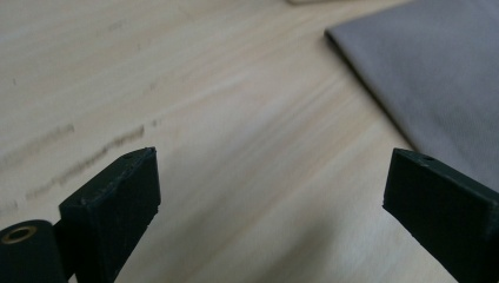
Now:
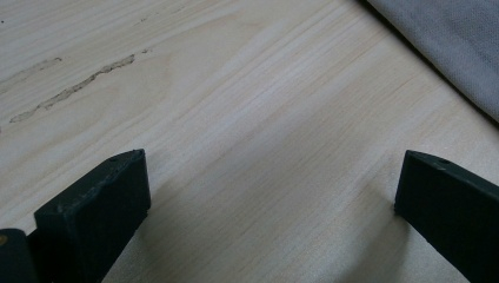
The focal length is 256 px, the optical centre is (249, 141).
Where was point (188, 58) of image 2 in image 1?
[196, 132]
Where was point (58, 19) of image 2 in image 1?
[69, 81]
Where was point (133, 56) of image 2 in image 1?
[143, 127]
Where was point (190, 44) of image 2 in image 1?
[197, 116]
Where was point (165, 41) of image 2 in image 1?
[174, 112]
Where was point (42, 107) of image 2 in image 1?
[57, 181]
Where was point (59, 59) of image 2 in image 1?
[71, 127]
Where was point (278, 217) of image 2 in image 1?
out of view
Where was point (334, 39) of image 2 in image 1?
[332, 117]
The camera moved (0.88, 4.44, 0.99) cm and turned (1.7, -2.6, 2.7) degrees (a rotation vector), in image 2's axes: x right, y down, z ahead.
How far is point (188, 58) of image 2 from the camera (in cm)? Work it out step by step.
Match in image 1: (196, 132)
Lens distortion: small
Corrected for the turn = (196, 132) rotated by (-1.7, 2.6, -2.7) degrees = (208, 142)
Shift in y = 142 − 58 = 84 px
Pixels from centre = 142 − 141 = 1 px
Depth = (focal length × move down − pixels from centre × move ahead) ÷ shift = (256 × 4.44 − 1 × 0.99) ÷ 84 = (1136.64 − 0.99) ÷ 84 = 1135.65 ÷ 84 = 13.5 cm
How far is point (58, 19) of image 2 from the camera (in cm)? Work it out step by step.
Match in image 1: (69, 81)
Lens distortion: small
Corrected for the turn = (69, 81) rotated by (-1.7, 2.6, -2.7) degrees = (84, 99)
Shift in y = 99 − 19 = 80 px
Pixels from centre = 99 − 141 = -42 px
Depth = (focal length × move down − pixels from centre × move ahead) ÷ shift = (256 × 4.44 − (-42) × 0.99) ÷ 80 = (1136.64 − (-41.58)) ÷ 80 = 1178.22 ÷ 80 = 14.7 cm
